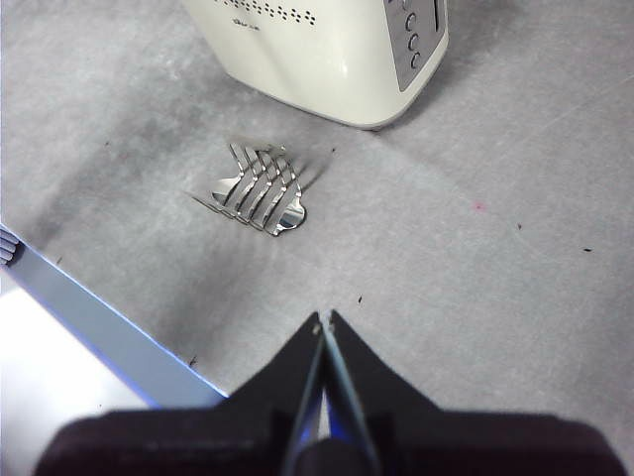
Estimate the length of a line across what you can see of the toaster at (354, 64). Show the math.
Actual size ≈ 23.1 cm
Endpoints: (221, 64), (438, 64)
Size in the image = 438 - 221 = 217 px
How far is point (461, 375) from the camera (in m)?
0.339
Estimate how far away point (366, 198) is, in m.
0.424
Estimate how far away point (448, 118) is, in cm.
43.6
